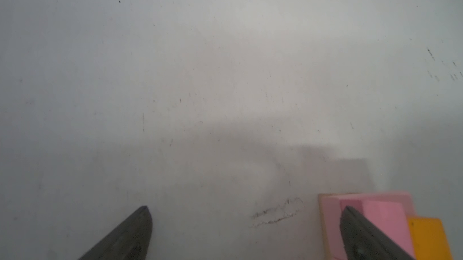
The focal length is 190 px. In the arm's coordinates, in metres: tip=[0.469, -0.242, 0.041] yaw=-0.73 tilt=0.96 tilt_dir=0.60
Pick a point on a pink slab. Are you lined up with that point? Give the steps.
Pink slab: pixel (379, 216)
Where the gripper would land if lowered straight down: (229, 214)
Error right in the image ~ 0.069 m
Error up in the image ~ 0.000 m
Image right, in the arm's axes = (cos(yaw), sin(yaw)) = (cos(-0.73), sin(-0.73)) = (0.745, -0.667)
Image up, in the arm's axes = (-sin(yaw), cos(yaw)) = (0.667, 0.745)
Move = error right * image right + error up * image up = 0.069 * (0.745, -0.667) + 0.000 * (0.667, 0.745) = (0.051, -0.046) m
Goal = tip + move = (0.469, -0.242) + (0.051, -0.046) = (0.520, -0.288) m
Length of the move = sqrt(0.051**2 + (-0.046)**2) = 0.069 m
Lined up (within 0.02 m)? 0.069 >= 0.02, so no
